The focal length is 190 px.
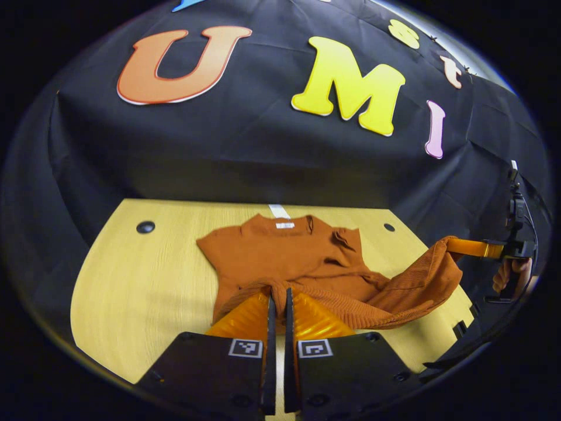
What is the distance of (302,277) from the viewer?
0.36 m

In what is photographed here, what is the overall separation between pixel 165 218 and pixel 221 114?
330mm

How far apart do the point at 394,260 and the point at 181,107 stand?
71.7 cm

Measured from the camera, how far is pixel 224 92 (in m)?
0.32

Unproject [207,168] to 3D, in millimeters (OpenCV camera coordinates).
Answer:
(-188, -123, 448)

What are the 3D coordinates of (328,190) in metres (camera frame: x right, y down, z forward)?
(0.158, -0.076, 0.597)

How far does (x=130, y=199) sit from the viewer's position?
45.2 centimetres

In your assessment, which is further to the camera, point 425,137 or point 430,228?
point 430,228

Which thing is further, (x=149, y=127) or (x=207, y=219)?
(x=207, y=219)

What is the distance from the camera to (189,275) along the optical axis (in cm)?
30.9

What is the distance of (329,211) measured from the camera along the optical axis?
24.82 inches

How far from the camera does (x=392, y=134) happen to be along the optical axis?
0.49 metres

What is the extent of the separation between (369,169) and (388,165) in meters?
0.10

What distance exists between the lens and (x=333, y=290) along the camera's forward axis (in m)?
0.34

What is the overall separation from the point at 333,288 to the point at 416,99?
74.5 centimetres

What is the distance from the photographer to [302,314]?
0.10 meters

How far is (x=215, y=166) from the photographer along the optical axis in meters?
0.45

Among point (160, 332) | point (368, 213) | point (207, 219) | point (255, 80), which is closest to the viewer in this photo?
point (160, 332)

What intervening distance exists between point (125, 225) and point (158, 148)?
244 millimetres

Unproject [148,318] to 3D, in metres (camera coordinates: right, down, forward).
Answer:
(-0.221, 0.202, 0.200)

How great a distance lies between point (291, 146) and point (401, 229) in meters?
0.56

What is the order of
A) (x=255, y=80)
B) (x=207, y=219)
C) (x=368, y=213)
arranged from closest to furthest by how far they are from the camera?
(x=255, y=80)
(x=207, y=219)
(x=368, y=213)

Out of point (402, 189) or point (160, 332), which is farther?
point (402, 189)
